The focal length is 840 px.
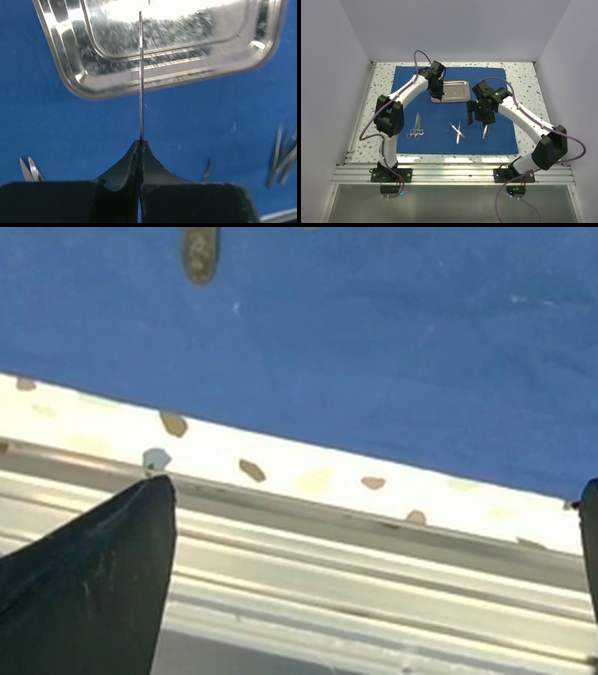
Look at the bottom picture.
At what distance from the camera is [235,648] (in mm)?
439

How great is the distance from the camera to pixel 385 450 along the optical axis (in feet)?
1.034

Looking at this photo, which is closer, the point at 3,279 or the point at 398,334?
the point at 398,334

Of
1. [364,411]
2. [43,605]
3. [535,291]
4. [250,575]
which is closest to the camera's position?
[43,605]

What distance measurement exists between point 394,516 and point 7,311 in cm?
17.0

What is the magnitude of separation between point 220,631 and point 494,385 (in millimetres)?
215

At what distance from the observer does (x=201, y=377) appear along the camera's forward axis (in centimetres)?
31.7

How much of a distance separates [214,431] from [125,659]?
22.0 centimetres

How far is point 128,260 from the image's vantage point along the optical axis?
290mm

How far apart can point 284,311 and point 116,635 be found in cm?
18.1

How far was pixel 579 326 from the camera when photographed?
255 millimetres

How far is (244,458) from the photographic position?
1.146 ft

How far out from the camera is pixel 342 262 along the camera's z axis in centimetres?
26.5

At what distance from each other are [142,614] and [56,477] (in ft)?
0.886

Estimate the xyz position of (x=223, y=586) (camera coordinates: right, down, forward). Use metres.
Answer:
(-0.035, 0.064, 0.408)

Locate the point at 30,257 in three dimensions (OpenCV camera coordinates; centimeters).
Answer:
(-9.4, -6.8, 30.1)

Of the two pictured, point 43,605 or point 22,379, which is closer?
point 43,605

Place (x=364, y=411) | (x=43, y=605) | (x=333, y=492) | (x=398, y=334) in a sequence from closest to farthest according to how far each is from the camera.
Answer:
(x=43, y=605) < (x=398, y=334) < (x=364, y=411) < (x=333, y=492)

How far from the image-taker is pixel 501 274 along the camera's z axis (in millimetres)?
251

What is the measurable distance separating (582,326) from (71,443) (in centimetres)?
22.3

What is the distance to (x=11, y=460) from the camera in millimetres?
391

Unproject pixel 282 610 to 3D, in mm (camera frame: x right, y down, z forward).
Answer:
(-7, 75, 408)

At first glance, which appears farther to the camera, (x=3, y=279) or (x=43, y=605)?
(x=3, y=279)
